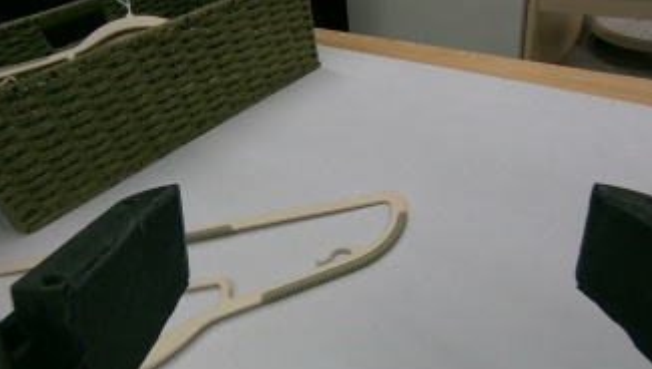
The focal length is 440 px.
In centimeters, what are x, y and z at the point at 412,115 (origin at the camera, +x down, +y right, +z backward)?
(-7.0, 8.7, -43.6)

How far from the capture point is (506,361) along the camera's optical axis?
22.5cm

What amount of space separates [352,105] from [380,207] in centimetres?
17.3

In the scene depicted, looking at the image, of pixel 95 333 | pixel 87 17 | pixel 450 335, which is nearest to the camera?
pixel 95 333

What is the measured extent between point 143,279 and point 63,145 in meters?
0.366

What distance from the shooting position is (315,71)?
56.2 centimetres

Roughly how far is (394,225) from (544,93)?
23.7 centimetres

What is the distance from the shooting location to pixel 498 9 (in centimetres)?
142.2

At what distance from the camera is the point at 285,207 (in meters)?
0.357

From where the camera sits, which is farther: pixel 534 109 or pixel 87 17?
pixel 87 17

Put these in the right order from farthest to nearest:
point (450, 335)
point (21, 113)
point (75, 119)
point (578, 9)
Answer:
point (578, 9), point (75, 119), point (21, 113), point (450, 335)

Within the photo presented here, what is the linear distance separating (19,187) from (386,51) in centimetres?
45.7

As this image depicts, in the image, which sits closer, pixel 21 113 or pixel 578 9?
pixel 21 113

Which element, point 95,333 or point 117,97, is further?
point 117,97

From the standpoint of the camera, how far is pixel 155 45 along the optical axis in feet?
1.347

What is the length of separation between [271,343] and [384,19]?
163.9cm

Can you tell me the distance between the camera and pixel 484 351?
0.759 feet

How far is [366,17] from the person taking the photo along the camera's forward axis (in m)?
1.735

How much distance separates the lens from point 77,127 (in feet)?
1.268

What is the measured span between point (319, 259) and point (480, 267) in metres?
0.107

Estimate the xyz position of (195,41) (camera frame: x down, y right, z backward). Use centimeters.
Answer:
(-14.3, -13.0, -43.6)

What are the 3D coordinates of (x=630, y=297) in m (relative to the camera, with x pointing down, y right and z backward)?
(0.021, 0.057, -0.080)

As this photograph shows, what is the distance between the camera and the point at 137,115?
419 millimetres
